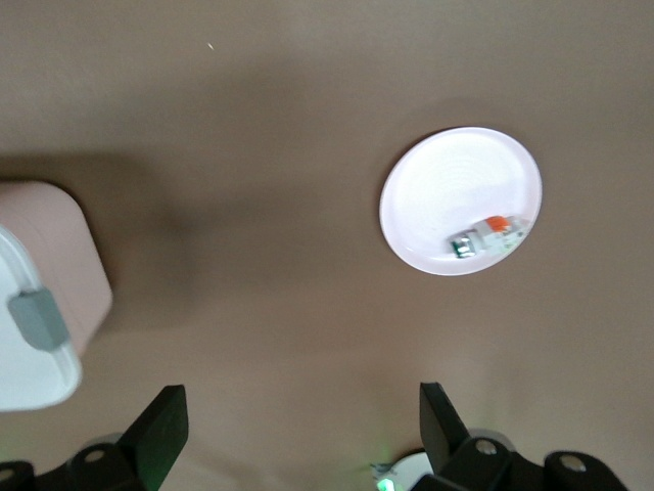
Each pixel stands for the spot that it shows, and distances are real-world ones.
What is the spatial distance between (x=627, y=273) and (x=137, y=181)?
63.7cm

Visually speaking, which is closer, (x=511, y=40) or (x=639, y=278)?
(x=511, y=40)

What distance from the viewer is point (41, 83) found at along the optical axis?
415 millimetres

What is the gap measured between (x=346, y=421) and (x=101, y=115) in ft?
1.851

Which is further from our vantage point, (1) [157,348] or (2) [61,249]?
(1) [157,348]

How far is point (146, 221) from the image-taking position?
1.603 feet

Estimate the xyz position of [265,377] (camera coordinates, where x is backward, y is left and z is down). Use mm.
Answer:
(-610, 99, 202)

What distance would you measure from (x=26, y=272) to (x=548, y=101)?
0.542 metres

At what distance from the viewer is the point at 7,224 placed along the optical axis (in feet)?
1.147

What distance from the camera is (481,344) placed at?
0.578 m

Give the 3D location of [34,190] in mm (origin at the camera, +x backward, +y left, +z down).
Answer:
(-425, 320, -61)

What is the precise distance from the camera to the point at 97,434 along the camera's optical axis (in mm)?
675

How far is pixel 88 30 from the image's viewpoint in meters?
0.392

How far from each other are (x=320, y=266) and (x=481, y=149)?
0.784 ft

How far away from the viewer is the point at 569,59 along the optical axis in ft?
1.322

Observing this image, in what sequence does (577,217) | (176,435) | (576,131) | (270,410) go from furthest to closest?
(270,410), (577,217), (576,131), (176,435)

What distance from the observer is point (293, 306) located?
1.794 ft

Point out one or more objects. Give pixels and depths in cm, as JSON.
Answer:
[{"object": "white box", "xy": [31, 308], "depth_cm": 35.5}, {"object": "pink plate", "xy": [439, 174], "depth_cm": 45.5}, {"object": "small white-and-green component", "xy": [489, 235], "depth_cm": 46.1}]
